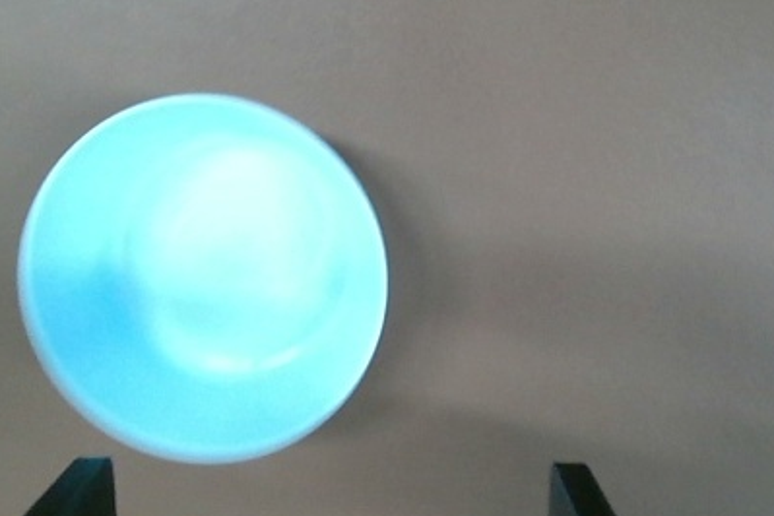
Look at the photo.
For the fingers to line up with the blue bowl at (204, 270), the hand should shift 5.7 centimeters left.
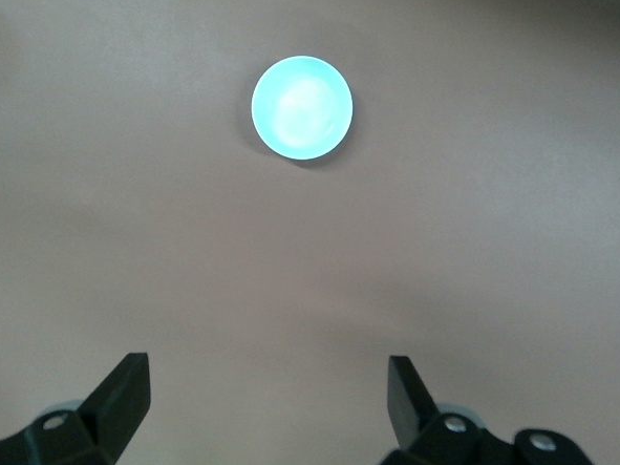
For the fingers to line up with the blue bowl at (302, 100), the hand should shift 1.8 centimeters right.
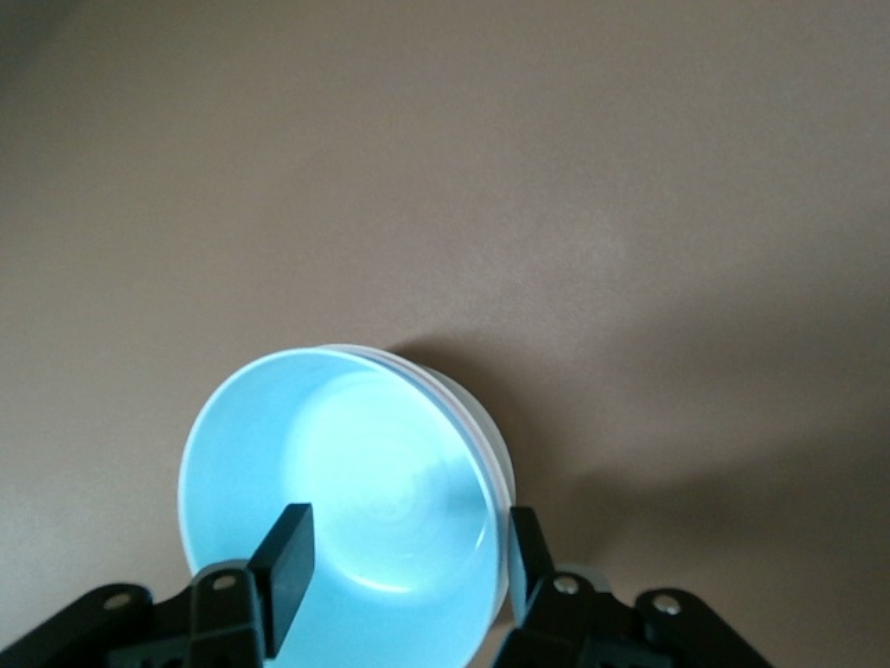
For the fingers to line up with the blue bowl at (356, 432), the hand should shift 2.5 centimeters left.
